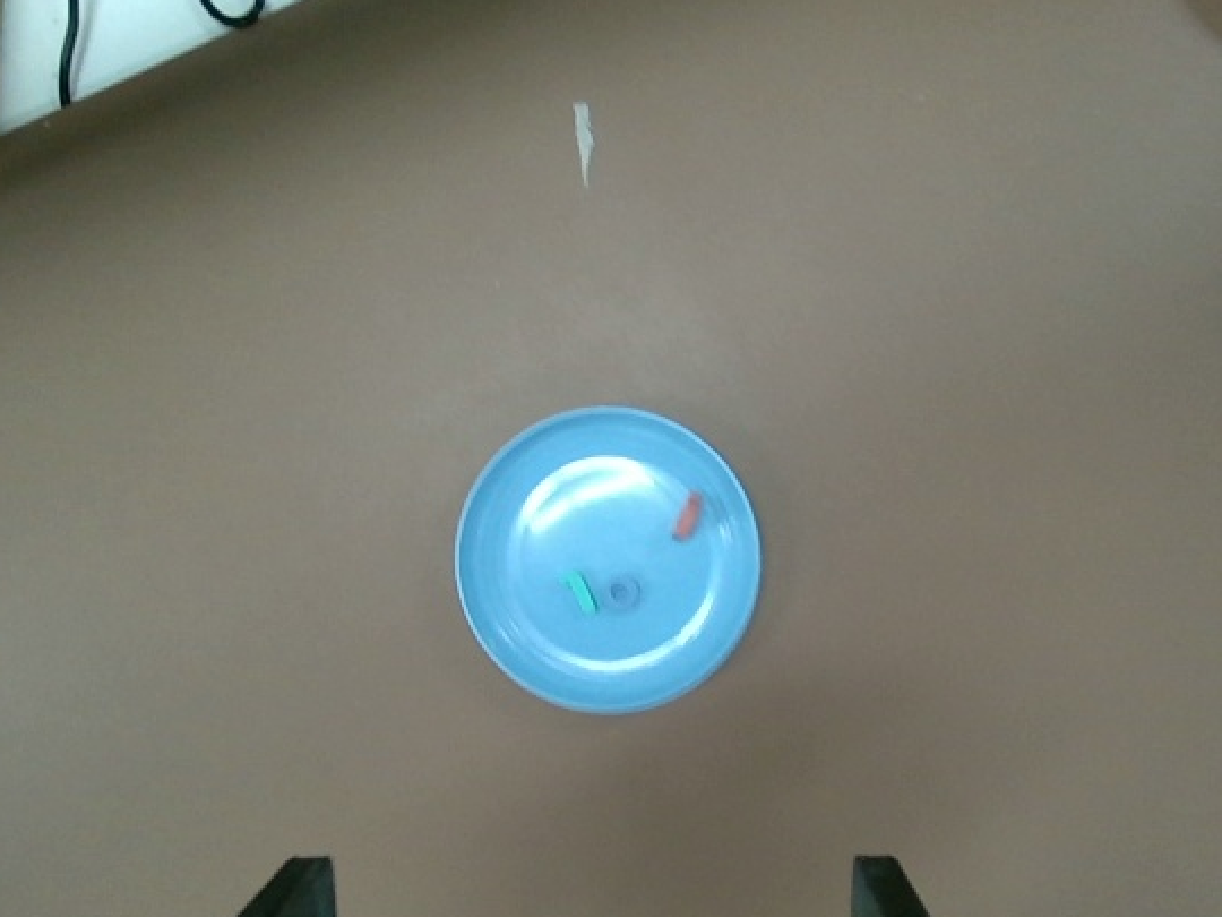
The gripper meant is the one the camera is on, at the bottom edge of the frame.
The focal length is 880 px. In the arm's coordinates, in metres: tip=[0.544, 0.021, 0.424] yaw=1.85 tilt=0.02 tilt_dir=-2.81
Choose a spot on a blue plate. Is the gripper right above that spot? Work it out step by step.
Blue plate: at (607, 551)
Going straight down, the gripper lands at: (638, 592)
Gap right in the image ≈ -0.020 m
Gap up in the image ≈ 0.028 m
Image right, in the arm's axes = (cos(yaw), sin(yaw)) = (cos(1.85), sin(1.85)) = (-0.276, 0.961)
Image up, in the arm's axes = (-sin(yaw), cos(yaw)) = (-0.961, -0.276)
Move = gap right × image right + gap up × image up = -0.020 × (-0.276, 0.961) + 0.028 × (-0.961, -0.276) = (-0.021, -0.027) m
Goal = tip + move = (0.544, 0.021) + (-0.021, -0.027) = (0.523, -0.006) m
Distance to move = √((-0.021)² + (-0.027)²) = 0.034 m
Lined up (within 0.02 m)? 0.034 ≥ 0.02, so no
